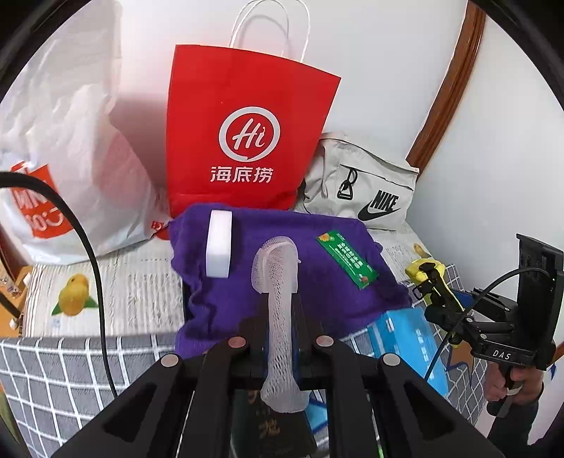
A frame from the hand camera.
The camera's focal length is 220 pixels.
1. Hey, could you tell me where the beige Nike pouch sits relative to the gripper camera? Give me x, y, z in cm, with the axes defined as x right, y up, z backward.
(18.0, 12.4, -40.1)
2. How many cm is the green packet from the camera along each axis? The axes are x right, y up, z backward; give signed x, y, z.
(12.1, -3.1, -36.9)
